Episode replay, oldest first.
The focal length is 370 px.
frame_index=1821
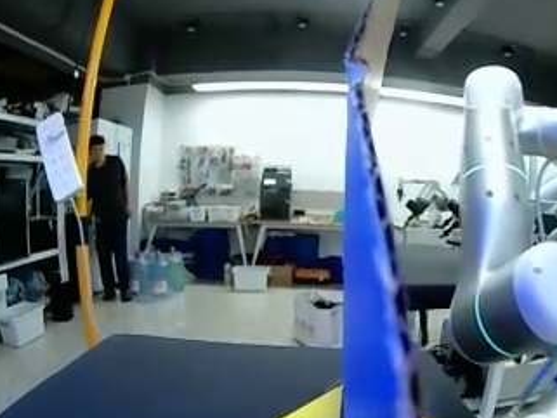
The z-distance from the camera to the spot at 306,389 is fifty-one centimetres.
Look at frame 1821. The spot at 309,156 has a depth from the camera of four hundred seventy-nine centimetres.
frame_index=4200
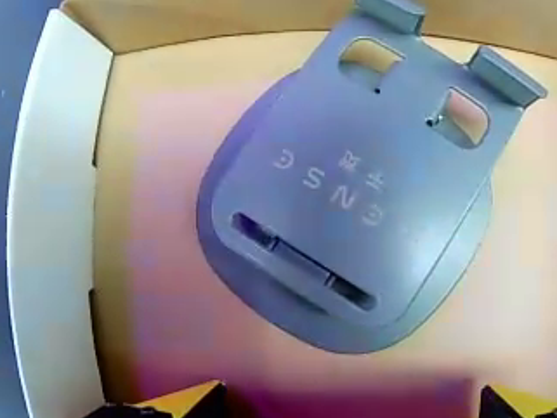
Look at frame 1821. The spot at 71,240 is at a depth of three hundred forty-four centimetres.
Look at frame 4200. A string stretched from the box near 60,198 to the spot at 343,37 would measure ten centimetres.
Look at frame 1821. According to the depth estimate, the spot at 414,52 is four hundred twenty-six centimetres from the camera.
